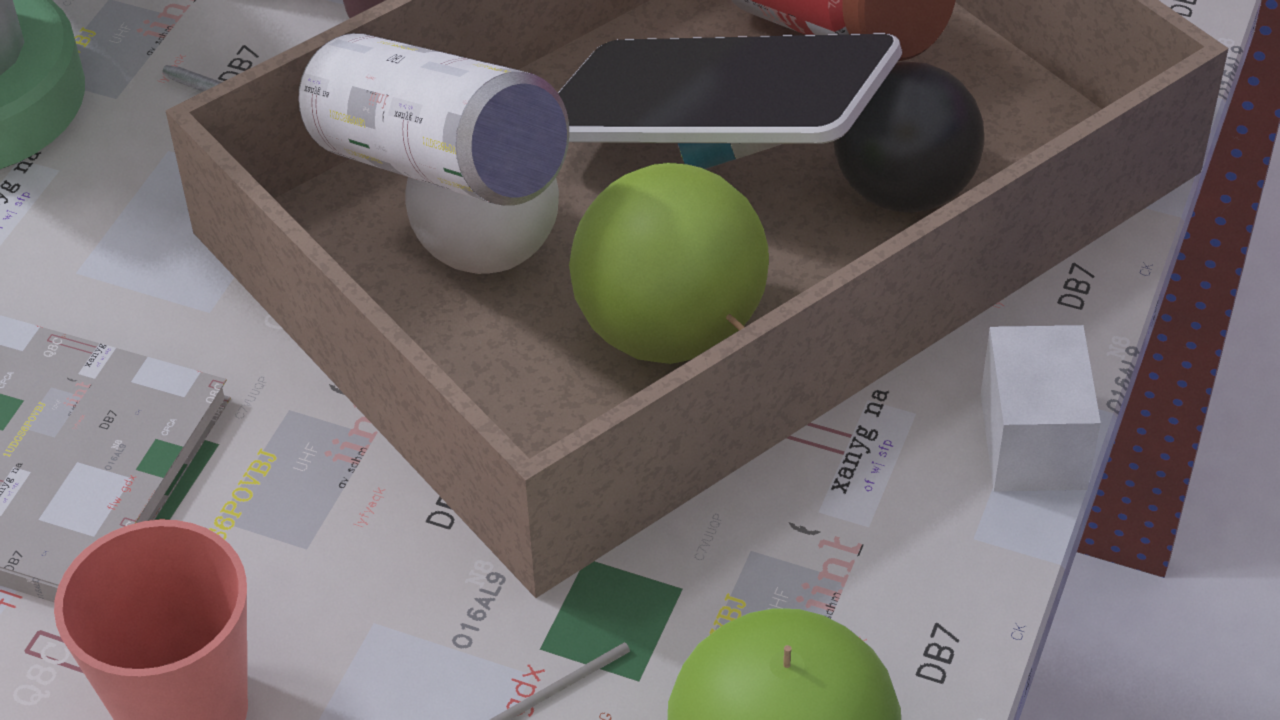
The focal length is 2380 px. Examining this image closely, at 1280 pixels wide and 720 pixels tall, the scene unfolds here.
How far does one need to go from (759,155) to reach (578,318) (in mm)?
130

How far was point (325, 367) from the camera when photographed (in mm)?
1012

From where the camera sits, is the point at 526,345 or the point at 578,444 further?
the point at 526,345

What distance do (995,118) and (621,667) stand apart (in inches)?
13.74

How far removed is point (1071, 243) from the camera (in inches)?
41.28

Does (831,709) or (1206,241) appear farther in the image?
(1206,241)

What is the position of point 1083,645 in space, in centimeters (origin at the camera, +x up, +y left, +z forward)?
(-23.5, -36.5, 195.5)

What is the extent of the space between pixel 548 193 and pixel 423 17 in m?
0.116

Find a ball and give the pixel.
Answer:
(913, 140)

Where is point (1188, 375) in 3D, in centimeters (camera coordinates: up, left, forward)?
(-1.2, -41.9, 181.4)

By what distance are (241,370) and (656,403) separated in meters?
0.210

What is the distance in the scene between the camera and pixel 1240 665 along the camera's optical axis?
1.940 metres

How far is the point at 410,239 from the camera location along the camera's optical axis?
106.5cm

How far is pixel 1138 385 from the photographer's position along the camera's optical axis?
72.55 inches

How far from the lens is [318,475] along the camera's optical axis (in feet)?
3.217

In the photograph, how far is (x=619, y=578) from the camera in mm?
943

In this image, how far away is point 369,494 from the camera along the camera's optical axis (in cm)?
97.3

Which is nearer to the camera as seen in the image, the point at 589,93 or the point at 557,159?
the point at 557,159

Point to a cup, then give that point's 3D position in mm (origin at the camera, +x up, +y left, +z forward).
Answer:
[158, 622], at (-100, 183, 901)
